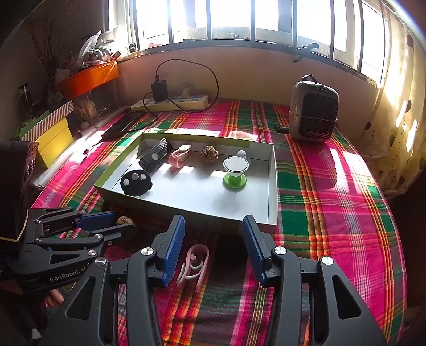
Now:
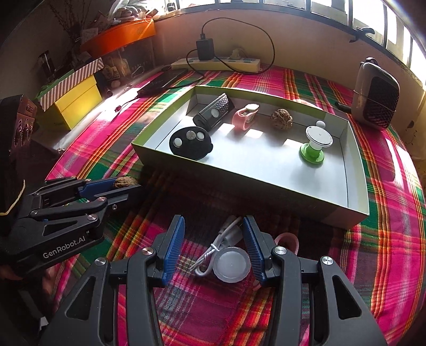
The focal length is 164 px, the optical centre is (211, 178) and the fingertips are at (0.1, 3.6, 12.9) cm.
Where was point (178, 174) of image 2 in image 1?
[127, 207]
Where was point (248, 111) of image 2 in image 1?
[181, 152]
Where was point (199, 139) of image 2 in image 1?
[142, 179]
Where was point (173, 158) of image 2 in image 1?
[123, 196]
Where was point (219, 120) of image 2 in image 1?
[160, 161]
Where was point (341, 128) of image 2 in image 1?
[267, 152]
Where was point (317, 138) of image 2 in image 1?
[233, 167]
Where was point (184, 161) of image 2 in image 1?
[130, 198]
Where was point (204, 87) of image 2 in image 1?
[149, 133]
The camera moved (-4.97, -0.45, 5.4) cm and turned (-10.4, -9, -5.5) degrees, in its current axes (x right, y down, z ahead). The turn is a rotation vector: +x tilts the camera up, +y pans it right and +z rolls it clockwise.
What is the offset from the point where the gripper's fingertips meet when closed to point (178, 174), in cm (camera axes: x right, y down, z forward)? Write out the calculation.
Same point in image 1: (127, 207)
Lens distortion: too large to triangulate
Estimated depth ~ 16.4 cm
Right of the camera = (x - centre x) * depth / focal length = (178 - 211) * 16.4 / 164 = -3.3 cm
Down from the camera = (y - centre y) * depth / focal length = (174 - 178) * 16.4 / 164 = -0.4 cm
From the fingertips = (right, down, depth) - fingertips = (-3.3, -0.4, 16.4) - (0.1, 3.6, 12.9) = (-3.4, -4.0, 3.5) cm
If I closed now, would that point be between the fingertips? no
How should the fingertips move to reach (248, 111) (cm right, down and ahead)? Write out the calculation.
Same point in image 1: (181, 152)
Lens distortion: too large to triangulate
Estimated depth ~ 20.2 cm
Right of the camera ~ 4.9 cm
Down from the camera ~ -8.9 cm
From the fingertips = (right, down, depth) - fingertips = (4.9, -8.9, 20.2) - (0.1, 3.6, 12.9) = (4.8, -12.5, 7.3) cm
If I closed now, would that point be between the fingertips? no
